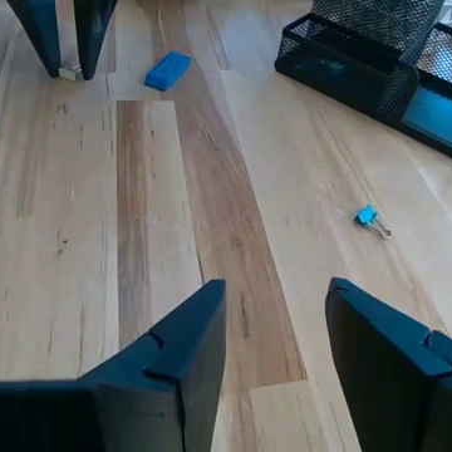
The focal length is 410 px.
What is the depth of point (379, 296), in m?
0.235
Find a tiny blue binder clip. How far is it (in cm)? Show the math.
Location: (368, 220)
Edge pixels: (360, 209), (388, 238)
Size in pixels = √((388 - 360)² + (238 - 209)²) = 40 px
Real size ≈ 2.6 cm
Depth = focal length · real size / size in pixels = 410 · 2.6 / 40 = 26.6 cm
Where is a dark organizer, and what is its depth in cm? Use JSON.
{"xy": [443, 86], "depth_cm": 39.2}
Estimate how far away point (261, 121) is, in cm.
32.5
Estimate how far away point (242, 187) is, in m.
0.274
